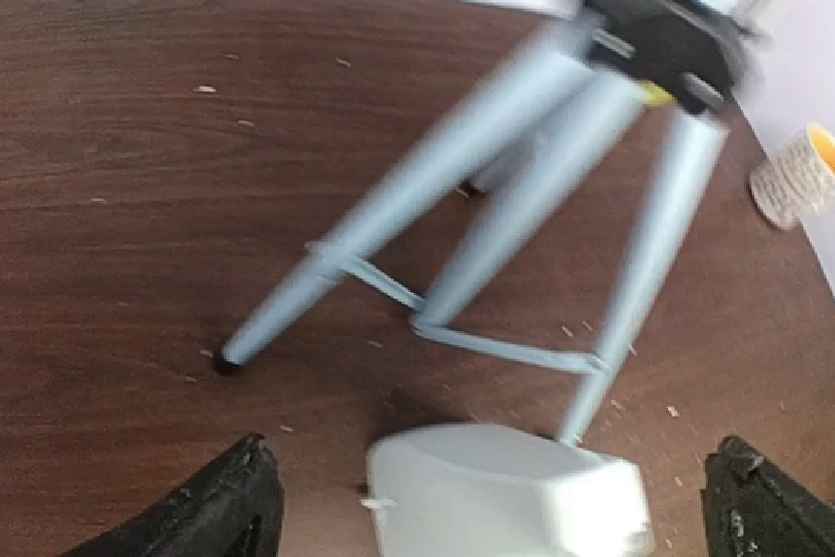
Is the arm lined up on the metronome near column 505, row 494, give or take 1.3 inches? No
Measured only along the gripper's pointing direction, how far away from the fingertips is the metronome near column 505, row 494 (inches)? 1.9
